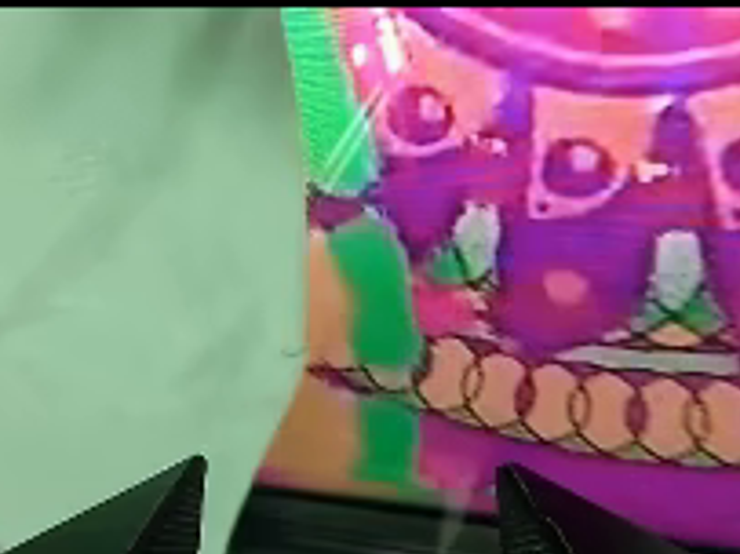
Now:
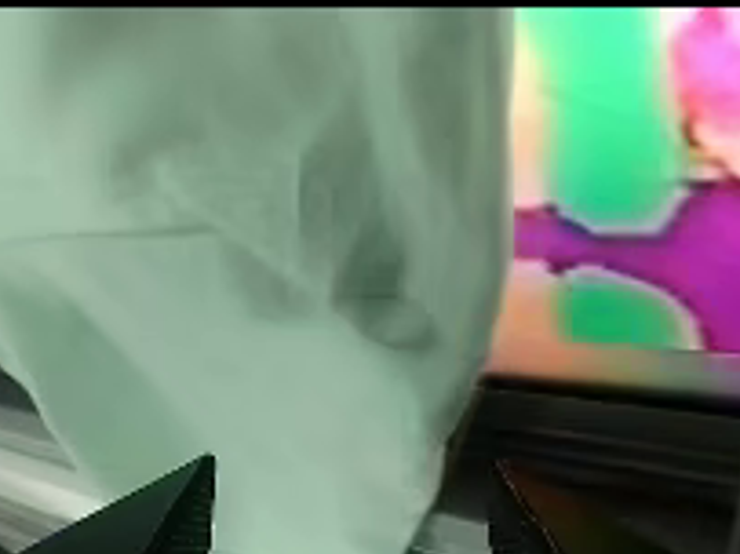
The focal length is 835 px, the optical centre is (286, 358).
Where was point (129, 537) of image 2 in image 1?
on the gripper
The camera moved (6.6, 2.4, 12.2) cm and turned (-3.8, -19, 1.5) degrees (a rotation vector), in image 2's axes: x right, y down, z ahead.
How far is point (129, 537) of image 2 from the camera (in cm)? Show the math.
In image 1: it moves with the camera, so can't triangulate
Depth ≈ 12.5 cm
